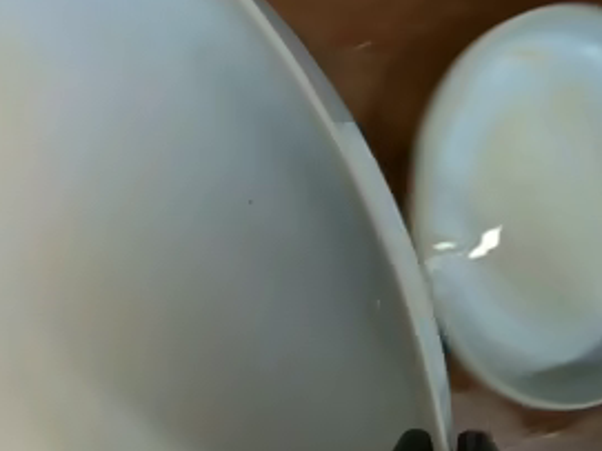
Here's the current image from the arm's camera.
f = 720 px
Input: What distance is the spot at (460, 7) from the camera at (cm)?
Output: 32.2 cm.
Input: Taking depth into account, what's the distance between the spot at (41, 332) and the spot at (207, 241) (cm)?
Output: 4.0 cm.
Input: Work out how far the spot at (478, 227) is from the camera's viewpoint. I need it in cm.
Output: 32.1 cm.
Input: How far back from the lens is the spot at (232, 276) (cm)?
Output: 13.5 cm.
Input: I'd like to know which is nearer the camera: the spot at (314, 307) or the spot at (41, 332).
Output: The spot at (314, 307).
Input: Not the pixel distance, the real one: how far is the spot at (314, 307) from the spot at (232, 276) (cm)?
Output: 1.6 cm.
Input: What's the distance to the spot at (207, 241) from the camera position (cm)?
Output: 13.5 cm.
